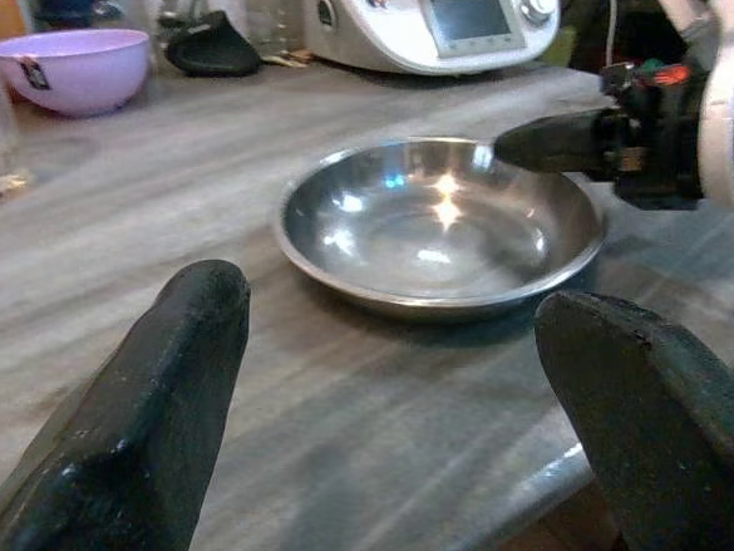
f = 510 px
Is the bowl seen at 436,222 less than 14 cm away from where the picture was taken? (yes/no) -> No.
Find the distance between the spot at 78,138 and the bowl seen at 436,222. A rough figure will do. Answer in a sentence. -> The spot at 78,138 and the bowl seen at 436,222 are 32 cm apart.
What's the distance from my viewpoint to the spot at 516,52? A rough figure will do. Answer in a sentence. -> The camera sees the spot at 516,52 at a depth of 56 cm.
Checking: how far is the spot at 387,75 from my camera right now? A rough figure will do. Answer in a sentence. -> The range from the camera to the spot at 387,75 is 58 cm.
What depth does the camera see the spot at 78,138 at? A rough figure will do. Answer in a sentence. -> The distance from the camera to the spot at 78,138 comes out to 42 cm.
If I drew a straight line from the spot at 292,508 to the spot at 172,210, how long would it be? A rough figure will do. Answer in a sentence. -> As the crow flies, the spot at 292,508 to the spot at 172,210 is 22 cm.
